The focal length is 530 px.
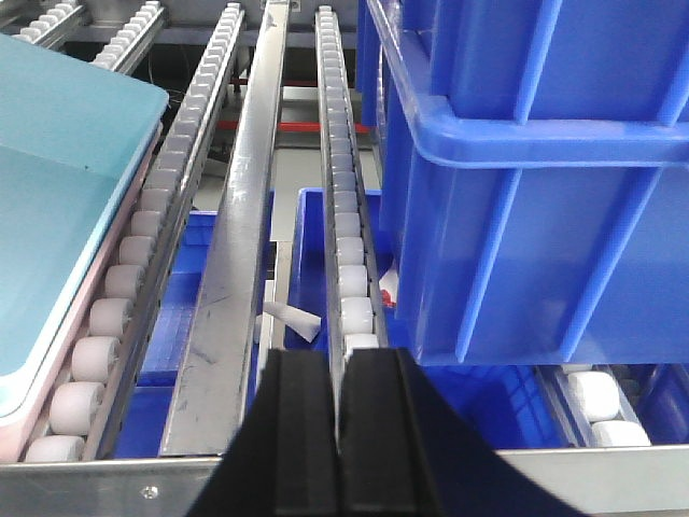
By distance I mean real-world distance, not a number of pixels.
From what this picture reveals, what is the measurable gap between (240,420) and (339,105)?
18.48 inches

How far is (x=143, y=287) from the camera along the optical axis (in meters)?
0.396

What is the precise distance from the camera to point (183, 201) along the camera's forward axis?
48.2 cm

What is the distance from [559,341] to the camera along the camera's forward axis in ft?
1.067

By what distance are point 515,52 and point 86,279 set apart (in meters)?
0.270

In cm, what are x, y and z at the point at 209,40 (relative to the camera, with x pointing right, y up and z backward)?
(-22.8, 34.1, -91.0)

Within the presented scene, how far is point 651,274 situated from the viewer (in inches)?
11.52

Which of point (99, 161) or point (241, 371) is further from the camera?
point (99, 161)

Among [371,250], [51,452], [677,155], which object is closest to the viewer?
[677,155]

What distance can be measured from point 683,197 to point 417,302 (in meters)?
0.148

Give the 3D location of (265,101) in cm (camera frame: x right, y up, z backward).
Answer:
(-9.5, 16.9, -64.6)

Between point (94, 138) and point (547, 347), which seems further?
point (94, 138)

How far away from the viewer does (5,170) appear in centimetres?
46.3

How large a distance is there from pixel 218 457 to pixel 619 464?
8.77 inches

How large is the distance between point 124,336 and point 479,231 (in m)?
0.245

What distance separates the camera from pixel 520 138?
222 mm

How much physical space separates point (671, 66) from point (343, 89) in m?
0.510

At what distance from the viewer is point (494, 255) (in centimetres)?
27.5

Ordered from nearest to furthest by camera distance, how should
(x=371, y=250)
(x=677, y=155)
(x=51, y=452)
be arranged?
(x=677, y=155)
(x=51, y=452)
(x=371, y=250)

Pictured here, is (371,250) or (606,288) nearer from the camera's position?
(606,288)

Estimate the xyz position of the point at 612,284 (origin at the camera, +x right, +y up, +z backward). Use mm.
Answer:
(149, -25, -296)

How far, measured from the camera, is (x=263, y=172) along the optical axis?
0.512m

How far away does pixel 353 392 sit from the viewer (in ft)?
0.302
